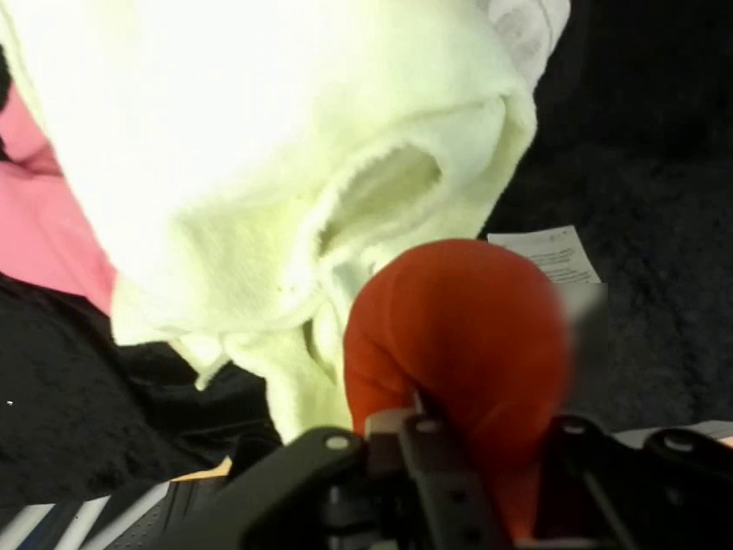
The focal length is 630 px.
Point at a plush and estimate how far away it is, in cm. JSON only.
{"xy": [455, 320], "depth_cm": 14.2}
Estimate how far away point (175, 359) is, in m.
0.393
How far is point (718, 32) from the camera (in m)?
0.263
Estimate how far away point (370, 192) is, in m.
0.202
